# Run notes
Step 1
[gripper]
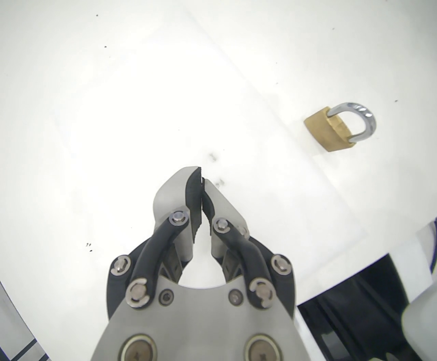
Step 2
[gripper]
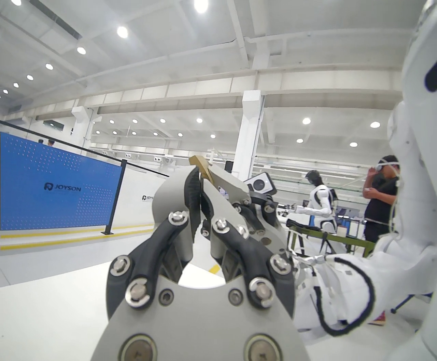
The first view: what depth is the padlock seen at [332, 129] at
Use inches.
Somewhere near 6.1 in.
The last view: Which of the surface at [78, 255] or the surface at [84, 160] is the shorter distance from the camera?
Should be the surface at [78, 255].
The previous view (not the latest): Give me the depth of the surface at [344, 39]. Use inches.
The camera is 7.0 in from the surface at [344, 39].
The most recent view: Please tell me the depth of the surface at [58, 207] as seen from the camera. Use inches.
71.7 in from the camera.
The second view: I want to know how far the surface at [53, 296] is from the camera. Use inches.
About 13.6 in from the camera.
